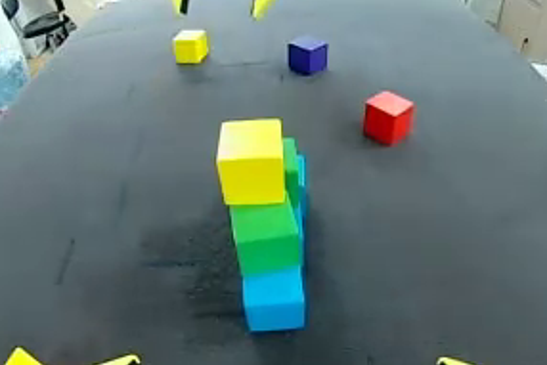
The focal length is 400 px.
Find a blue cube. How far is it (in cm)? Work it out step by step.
Location: (274, 295)
Edge pixels: (243, 304), (302, 297)
Apparent size = √((302 - 243)² + (304 - 297)²) = 59 px
Actual size ≈ 3.0 cm
Depth = focal length × actual size / apparent size = 400 × 3.0 / 59 = 20.3 cm
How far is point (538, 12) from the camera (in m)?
1.48
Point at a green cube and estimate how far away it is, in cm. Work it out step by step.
Location: (264, 228)
Edge pixels: (262, 204), (271, 271)
Apparent size = √((271 - 262)² + (271 - 204)²) = 68 px
Actual size ≈ 3.4 cm
Depth = focal length × actual size / apparent size = 400 × 3.4 / 68 = 20.0 cm
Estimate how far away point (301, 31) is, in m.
0.50
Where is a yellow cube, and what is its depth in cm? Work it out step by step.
Location: (253, 142)
Edge pixels: (248, 121), (252, 203)
Apparent size = √((252 - 248)² + (203 - 121)²) = 82 px
Actual size ≈ 4.1 cm
Depth = focal length × actual size / apparent size = 400 × 4.1 / 82 = 20.0 cm
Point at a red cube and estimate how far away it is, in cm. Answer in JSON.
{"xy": [389, 113], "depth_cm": 30.7}
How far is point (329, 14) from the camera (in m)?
0.54
